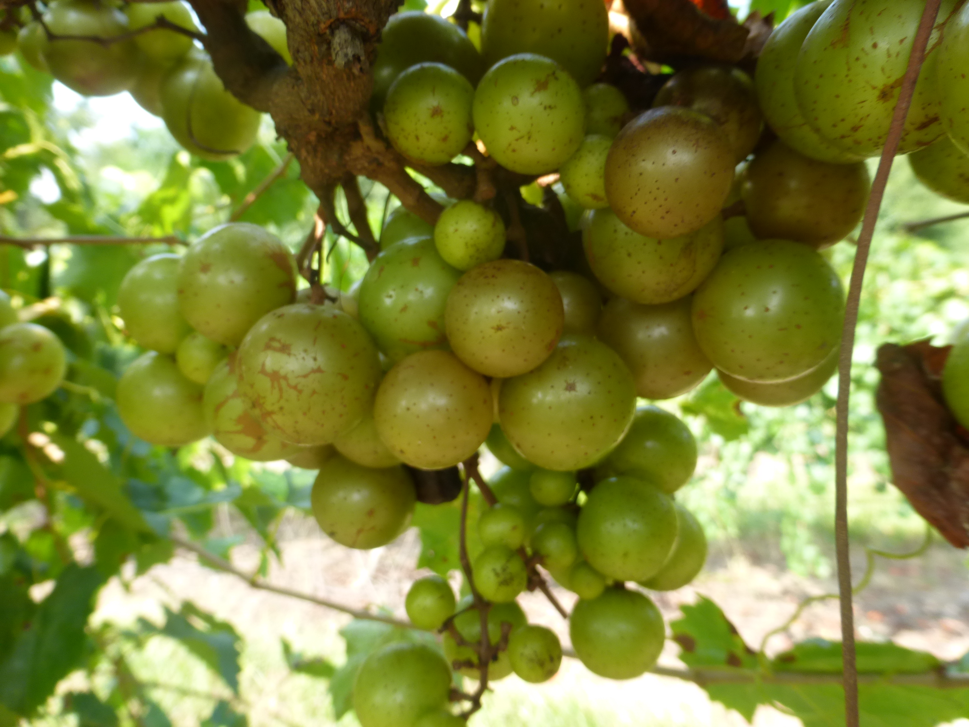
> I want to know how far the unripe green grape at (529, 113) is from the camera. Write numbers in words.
One hundred thirty-six millimetres
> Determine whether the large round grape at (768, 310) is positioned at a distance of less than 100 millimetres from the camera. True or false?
False
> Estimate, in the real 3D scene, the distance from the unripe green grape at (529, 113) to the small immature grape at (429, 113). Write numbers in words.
Nineteen millimetres
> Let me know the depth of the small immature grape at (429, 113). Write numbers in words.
One hundred forty-three millimetres
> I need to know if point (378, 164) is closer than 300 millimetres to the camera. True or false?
True
